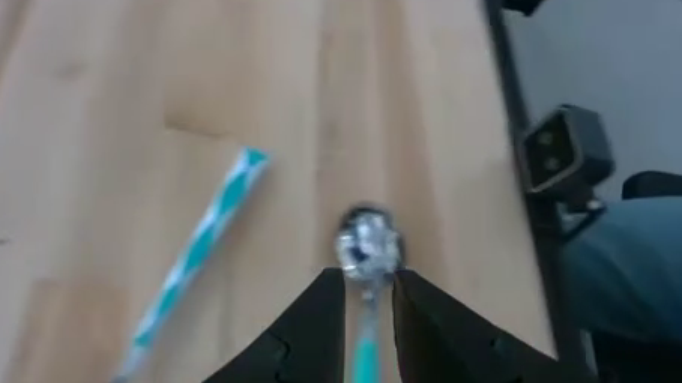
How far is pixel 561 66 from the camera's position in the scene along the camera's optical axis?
176.8cm

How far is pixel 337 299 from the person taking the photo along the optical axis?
87 mm

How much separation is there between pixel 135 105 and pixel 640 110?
6.428 ft

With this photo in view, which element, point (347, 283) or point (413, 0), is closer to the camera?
point (347, 283)

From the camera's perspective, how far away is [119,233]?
23.5 cm

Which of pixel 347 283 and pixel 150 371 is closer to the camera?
pixel 150 371

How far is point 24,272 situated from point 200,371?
3.62 inches

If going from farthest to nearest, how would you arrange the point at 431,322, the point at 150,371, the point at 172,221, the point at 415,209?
the point at 415,209 → the point at 172,221 → the point at 150,371 → the point at 431,322

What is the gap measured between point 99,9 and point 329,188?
18.0 centimetres

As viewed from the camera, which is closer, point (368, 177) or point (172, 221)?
point (172, 221)

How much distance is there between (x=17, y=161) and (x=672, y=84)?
2.27 meters

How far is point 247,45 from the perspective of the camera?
0.32 meters

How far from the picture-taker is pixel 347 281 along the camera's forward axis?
0.844 ft

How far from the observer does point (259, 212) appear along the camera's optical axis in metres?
0.26

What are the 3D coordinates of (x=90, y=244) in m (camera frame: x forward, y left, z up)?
(0.229, 0.121, -0.025)

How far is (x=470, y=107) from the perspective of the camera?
13.67 inches

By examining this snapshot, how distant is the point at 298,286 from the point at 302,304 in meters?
0.17

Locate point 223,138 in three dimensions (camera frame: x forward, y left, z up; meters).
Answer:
(0.277, 0.068, 0.030)

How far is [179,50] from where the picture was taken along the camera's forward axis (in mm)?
298

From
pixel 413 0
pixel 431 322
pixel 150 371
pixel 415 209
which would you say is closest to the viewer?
pixel 431 322

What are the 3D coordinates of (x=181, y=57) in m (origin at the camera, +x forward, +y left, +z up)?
(0.296, 0.098, 0.082)

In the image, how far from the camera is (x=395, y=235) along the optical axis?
0.904ft

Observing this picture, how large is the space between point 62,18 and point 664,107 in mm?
2095
